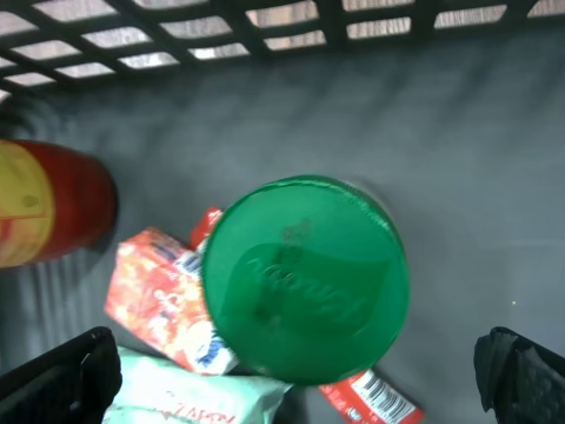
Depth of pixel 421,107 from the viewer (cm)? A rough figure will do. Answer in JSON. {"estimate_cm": 18}
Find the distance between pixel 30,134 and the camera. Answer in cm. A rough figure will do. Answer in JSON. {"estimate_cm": 24}
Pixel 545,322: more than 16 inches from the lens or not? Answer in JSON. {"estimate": false}
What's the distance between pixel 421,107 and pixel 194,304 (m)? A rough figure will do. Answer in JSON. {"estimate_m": 0.15}
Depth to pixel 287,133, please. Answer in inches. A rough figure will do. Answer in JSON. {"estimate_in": 8}
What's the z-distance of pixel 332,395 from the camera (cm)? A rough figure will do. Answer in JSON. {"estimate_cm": 20}
